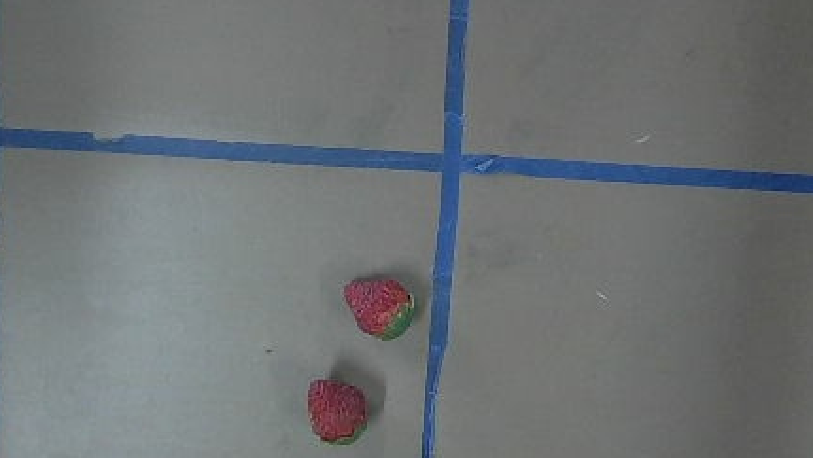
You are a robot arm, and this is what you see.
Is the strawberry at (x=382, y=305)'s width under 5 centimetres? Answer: Yes.
